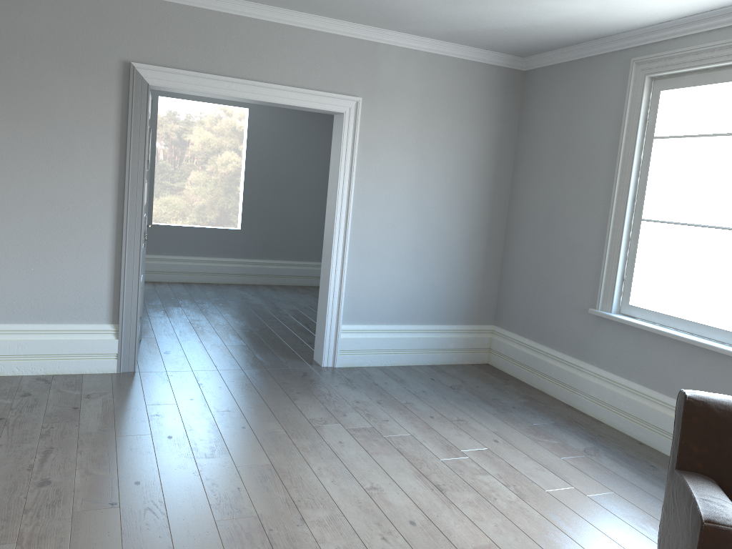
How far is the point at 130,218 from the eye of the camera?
4.50 m

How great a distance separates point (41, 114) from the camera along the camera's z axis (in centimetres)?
421

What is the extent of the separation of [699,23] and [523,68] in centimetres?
179

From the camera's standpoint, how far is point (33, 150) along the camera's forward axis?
423cm

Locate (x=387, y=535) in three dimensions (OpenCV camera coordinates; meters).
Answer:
(0.09, 1.16, 2.78)

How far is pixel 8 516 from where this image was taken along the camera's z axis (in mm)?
2647

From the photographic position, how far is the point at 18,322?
4349mm

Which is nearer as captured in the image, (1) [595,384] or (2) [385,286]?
(1) [595,384]

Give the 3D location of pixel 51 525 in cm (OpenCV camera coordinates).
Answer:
(-129, 105, 261)

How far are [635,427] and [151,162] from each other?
21.7 feet

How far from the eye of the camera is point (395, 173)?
526 cm

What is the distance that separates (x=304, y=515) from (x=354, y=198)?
9.33 feet

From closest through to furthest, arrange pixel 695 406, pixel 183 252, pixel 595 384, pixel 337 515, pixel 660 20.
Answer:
pixel 695 406 → pixel 337 515 → pixel 660 20 → pixel 595 384 → pixel 183 252

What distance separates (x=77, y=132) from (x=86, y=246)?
784mm

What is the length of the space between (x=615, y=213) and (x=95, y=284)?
3.73 metres

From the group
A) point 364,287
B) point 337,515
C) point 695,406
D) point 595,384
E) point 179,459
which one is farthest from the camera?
point 364,287

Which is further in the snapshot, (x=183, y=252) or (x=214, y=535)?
(x=183, y=252)

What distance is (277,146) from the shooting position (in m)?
8.90

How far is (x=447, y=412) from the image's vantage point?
444 cm

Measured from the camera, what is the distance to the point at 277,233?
9098mm

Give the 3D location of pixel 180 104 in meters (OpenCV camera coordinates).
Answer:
(-3.09, -2.76, 10.55)

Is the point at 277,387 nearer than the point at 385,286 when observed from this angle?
Yes

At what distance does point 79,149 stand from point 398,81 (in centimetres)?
247
